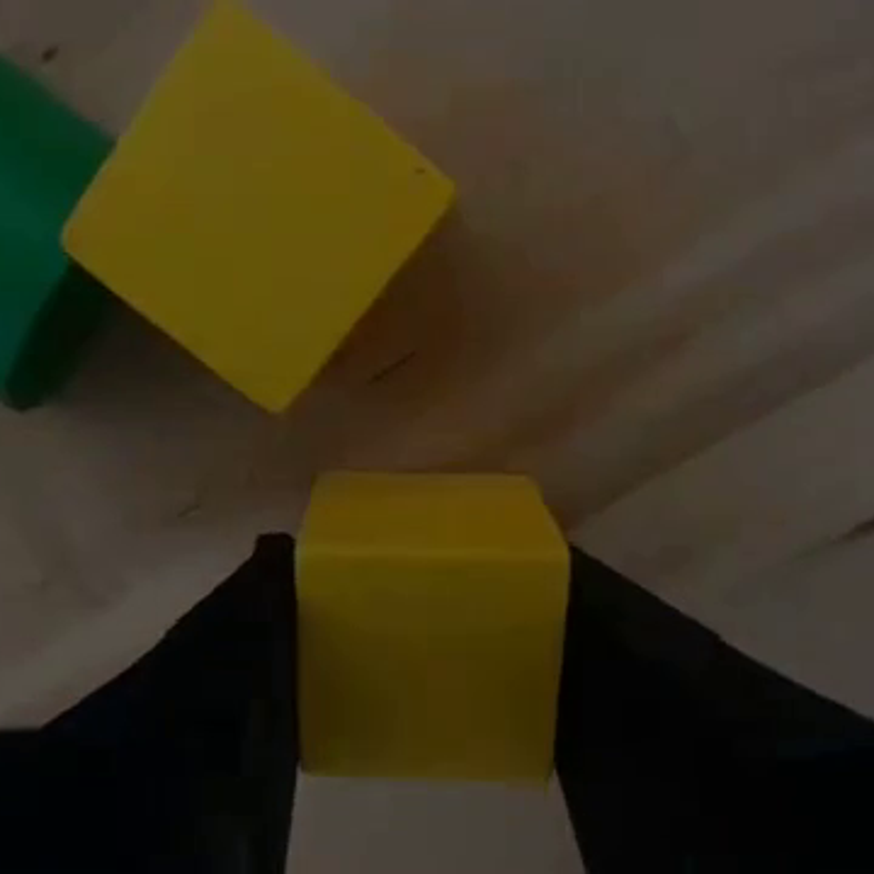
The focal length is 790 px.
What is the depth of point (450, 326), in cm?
10.1
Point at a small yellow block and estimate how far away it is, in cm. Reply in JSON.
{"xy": [428, 617], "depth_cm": 8.4}
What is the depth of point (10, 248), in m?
0.08
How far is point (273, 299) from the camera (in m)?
0.07
